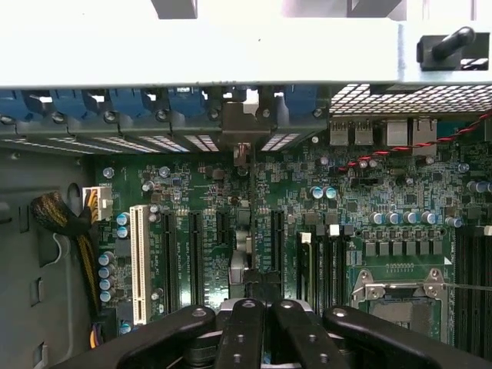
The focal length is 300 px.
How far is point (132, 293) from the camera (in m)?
0.227
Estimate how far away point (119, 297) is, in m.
0.227
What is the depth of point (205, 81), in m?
0.077
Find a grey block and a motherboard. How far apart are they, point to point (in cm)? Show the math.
Grey block: at (397, 245), depth: about 22.6 cm
Motherboard: at (364, 237), depth: about 23.0 cm
Gap in the image plane: about 2.3 cm
Depth gap = 23.0 - 22.6 = 0.4 cm
Total distance = sqrt(gap in the image plane^2 + depth gap^2) = sqrt(2.3^2 + 0.4^2) = 2.3 cm
